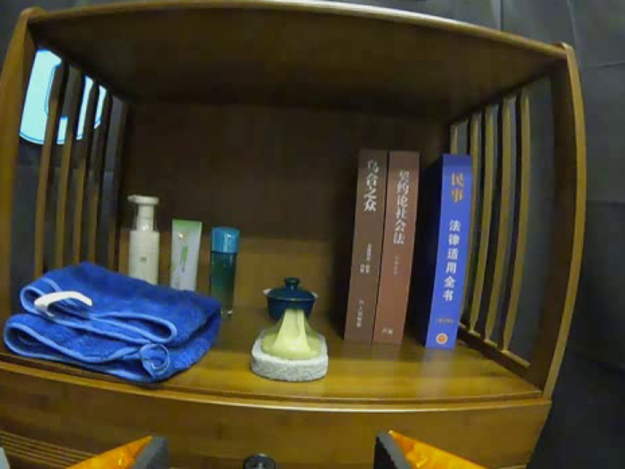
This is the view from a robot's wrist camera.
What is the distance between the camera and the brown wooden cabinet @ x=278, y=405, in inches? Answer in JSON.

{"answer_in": 13.3}

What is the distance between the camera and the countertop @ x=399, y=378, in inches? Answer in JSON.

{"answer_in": 15.9}

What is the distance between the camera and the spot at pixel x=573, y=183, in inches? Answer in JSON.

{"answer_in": 14.3}

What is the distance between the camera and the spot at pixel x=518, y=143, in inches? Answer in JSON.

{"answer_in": 18.5}

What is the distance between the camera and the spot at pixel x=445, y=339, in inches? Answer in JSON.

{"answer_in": 20.4}

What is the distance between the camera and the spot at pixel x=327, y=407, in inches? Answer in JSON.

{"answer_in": 13.3}

